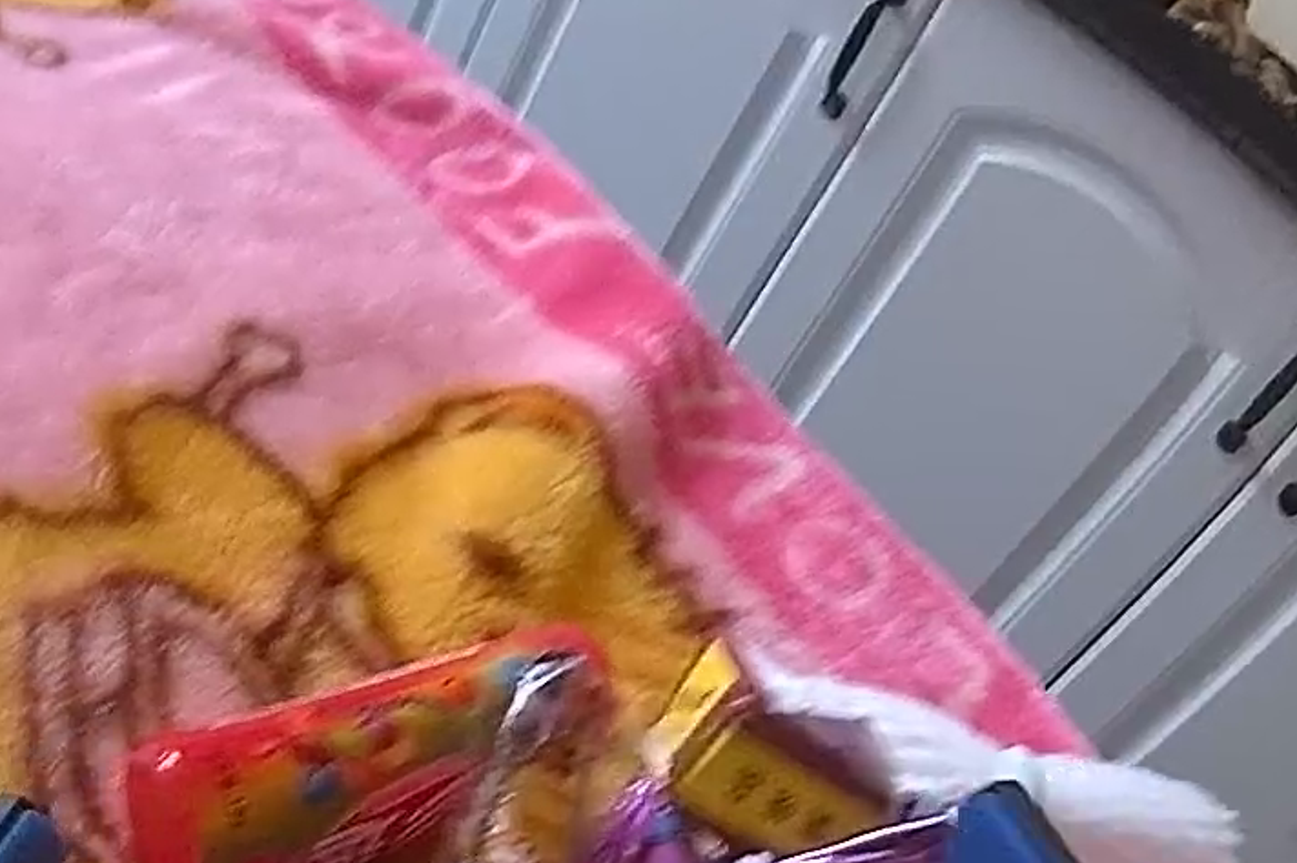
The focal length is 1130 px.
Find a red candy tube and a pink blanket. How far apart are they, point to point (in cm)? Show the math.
Red candy tube: pixel (314, 787), depth ≈ 17.2 cm
Pink blanket: pixel (82, 352), depth ≈ 26.3 cm
Offset in the image plane ≈ 11.0 cm
Depth offset = 26.3 − 17.2 = 9.1 cm
Straight-line distance = √(offset in the image plane² + depth offset²) = √(11.0² + 9.1²) = 14.3 cm
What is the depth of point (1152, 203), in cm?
65.7
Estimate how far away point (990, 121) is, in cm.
72.6
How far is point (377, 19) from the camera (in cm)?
47.8
